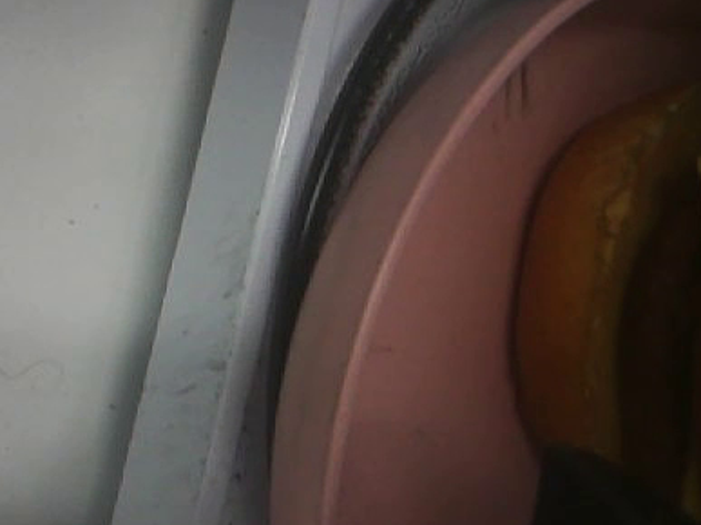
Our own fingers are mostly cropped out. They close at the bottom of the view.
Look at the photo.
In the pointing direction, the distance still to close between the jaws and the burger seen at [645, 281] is 88mm.
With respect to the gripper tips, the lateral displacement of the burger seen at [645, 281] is 92mm to the right.
